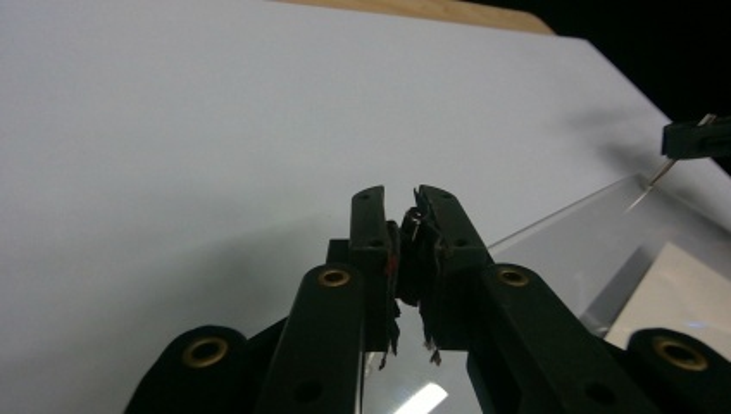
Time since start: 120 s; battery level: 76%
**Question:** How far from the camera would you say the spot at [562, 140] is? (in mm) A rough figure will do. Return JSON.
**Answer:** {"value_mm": 303}

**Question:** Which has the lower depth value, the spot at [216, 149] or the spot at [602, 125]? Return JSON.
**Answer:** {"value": "spot at [216, 149]"}

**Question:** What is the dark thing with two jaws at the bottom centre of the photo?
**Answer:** A robot gripper

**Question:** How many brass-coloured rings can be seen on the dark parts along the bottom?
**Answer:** There are four brass-coloured rings.

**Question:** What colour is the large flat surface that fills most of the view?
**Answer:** White or pale grey

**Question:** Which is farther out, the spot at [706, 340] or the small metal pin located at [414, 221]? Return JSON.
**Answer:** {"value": "spot at [706, 340]"}

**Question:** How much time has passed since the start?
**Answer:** 120 seconds have passed since the start.

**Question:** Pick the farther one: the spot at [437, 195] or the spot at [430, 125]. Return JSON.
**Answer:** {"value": "spot at [430, 125]"}

